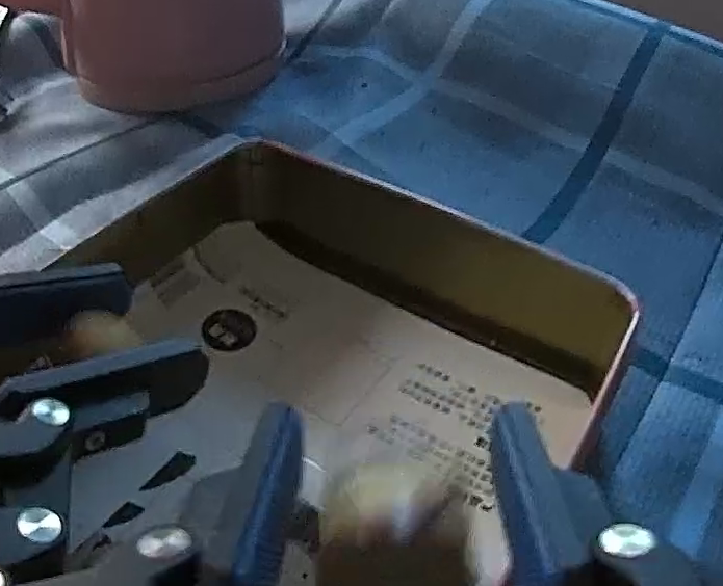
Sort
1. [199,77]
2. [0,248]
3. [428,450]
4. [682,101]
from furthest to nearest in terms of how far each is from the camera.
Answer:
1. [199,77]
2. [682,101]
3. [0,248]
4. [428,450]

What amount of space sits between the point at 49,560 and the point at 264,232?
7.03 inches

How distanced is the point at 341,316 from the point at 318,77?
0.625ft

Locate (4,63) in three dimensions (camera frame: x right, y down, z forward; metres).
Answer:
(-0.239, -0.149, 0.356)

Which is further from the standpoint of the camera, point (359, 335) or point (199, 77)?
point (199, 77)

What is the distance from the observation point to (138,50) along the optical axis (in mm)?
318

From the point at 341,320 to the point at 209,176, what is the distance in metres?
0.068

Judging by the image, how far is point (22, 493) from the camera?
94 mm

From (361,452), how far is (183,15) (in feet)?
0.834

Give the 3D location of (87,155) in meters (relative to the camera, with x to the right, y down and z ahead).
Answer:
(-0.137, -0.067, 0.291)

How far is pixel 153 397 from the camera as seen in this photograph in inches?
5.42

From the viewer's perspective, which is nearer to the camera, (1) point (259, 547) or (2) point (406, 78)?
(1) point (259, 547)

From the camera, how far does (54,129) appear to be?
317 millimetres

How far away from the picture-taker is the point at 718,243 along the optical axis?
25.3cm

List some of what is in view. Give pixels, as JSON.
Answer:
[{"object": "blurred pale brown fruit", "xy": [397, 535]}]

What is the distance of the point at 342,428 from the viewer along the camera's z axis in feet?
0.620

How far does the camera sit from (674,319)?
0.746 ft

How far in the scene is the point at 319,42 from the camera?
0.388 metres
